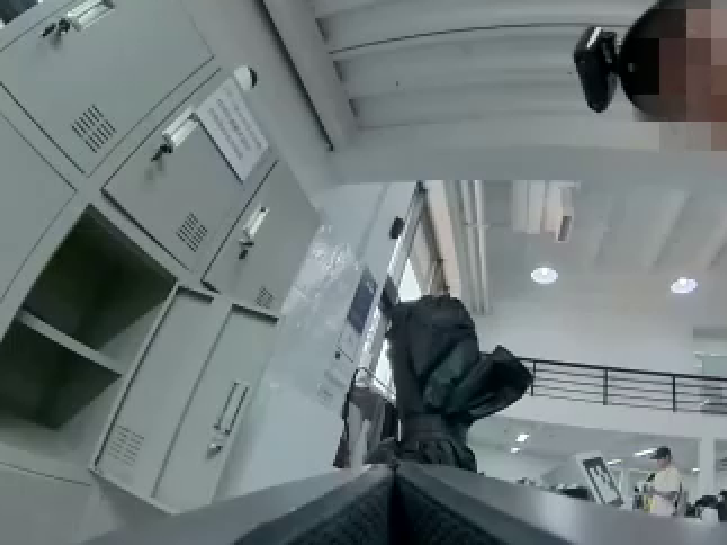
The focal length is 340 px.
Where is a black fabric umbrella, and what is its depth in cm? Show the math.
Location: (453, 386)
Edges: (394, 377), (519, 397)
Apparent size = √((519 − 394)² + (397 − 377)²) = 127 px
True size ≈ 10.8 cm
Depth = focal length × true size ÷ apparent size = 340 × 10.8 ÷ 127 = 28.9 cm
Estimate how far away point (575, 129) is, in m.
1.509
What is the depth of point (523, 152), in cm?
157.5
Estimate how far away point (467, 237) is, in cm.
508.8
